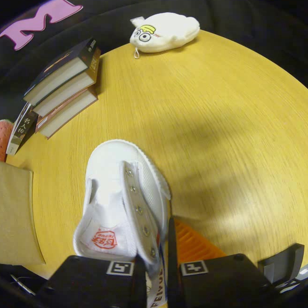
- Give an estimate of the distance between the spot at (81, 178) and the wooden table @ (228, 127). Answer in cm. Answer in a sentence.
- A straight line from the spot at (81, 178) to the wooden table @ (228, 127) would be 23 centimetres long.
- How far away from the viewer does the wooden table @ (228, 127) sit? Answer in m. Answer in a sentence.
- The distance from the camera to the wooden table @ (228, 127) is 0.18 metres.
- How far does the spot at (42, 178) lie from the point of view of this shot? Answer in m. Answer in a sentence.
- The spot at (42, 178) lies at roughly 0.27 metres from the camera.
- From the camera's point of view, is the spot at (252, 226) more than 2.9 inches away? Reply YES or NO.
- YES
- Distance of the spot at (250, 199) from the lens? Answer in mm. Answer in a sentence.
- The z-distance from the camera to the spot at (250, 199) is 139 millimetres.
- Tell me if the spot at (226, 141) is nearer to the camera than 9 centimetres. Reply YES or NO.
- NO
